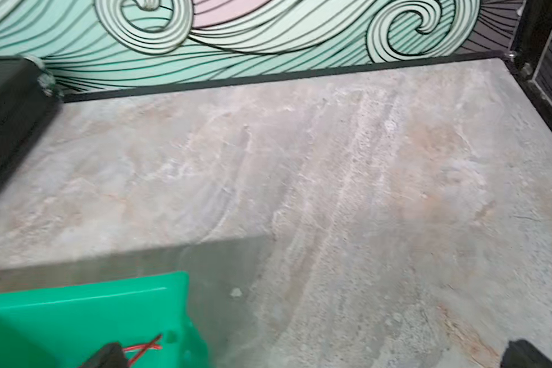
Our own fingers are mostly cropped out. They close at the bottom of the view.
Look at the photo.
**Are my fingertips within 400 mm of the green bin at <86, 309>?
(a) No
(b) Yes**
b

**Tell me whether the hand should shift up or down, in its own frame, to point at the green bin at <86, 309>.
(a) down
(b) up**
a

